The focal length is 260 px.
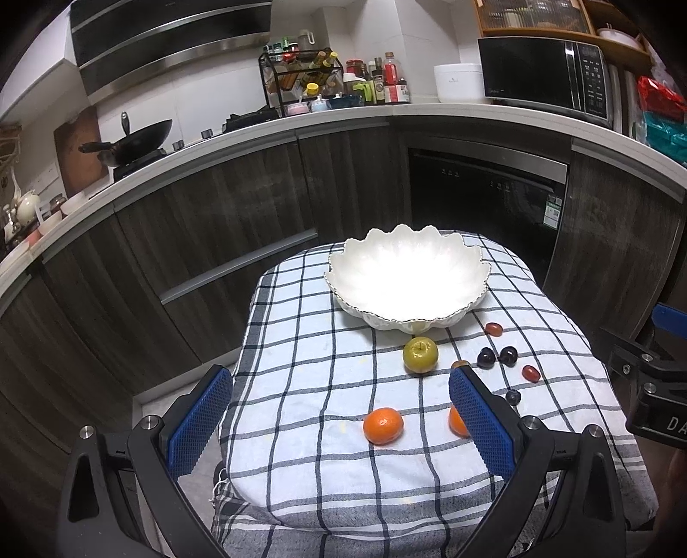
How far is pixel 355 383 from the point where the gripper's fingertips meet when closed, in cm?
22.5

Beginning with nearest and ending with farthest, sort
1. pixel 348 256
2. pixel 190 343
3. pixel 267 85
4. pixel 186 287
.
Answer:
pixel 348 256 < pixel 186 287 < pixel 190 343 < pixel 267 85

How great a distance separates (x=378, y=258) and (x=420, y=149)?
0.540 m

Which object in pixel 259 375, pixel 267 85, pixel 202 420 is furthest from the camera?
pixel 267 85

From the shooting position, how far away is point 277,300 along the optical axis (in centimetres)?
50.3

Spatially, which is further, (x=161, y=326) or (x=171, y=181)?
(x=161, y=326)

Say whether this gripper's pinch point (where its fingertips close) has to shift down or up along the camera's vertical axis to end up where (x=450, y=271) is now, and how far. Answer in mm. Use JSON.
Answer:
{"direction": "up", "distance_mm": 75}

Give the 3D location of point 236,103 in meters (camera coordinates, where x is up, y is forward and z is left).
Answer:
(0.898, 0.943, 0.493)

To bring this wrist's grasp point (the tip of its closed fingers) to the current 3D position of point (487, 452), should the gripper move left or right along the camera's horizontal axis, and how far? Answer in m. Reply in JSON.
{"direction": "right", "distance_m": 0.051}

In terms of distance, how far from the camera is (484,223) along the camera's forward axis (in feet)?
2.334

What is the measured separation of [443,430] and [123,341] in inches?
38.55

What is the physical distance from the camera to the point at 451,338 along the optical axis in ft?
1.218

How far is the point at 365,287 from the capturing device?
493 mm

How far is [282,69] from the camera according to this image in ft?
2.648

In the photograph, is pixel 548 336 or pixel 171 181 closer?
pixel 548 336

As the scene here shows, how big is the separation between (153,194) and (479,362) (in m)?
0.832

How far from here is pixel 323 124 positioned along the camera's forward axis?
70.4cm

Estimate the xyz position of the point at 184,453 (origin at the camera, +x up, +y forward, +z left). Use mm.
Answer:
(-52, 63, 50)

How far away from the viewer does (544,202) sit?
19.25 inches

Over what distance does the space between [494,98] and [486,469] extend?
991mm

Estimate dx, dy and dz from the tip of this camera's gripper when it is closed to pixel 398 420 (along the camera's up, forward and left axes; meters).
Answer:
(-0.100, 0.120, -0.061)

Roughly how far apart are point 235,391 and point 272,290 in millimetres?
239

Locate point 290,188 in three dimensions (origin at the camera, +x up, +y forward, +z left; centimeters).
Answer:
(32.4, 77.0, 15.6)

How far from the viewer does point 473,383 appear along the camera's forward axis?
0.089 m

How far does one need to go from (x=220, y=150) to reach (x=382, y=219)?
65.7cm

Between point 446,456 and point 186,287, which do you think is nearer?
point 446,456

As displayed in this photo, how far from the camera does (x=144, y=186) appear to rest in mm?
530
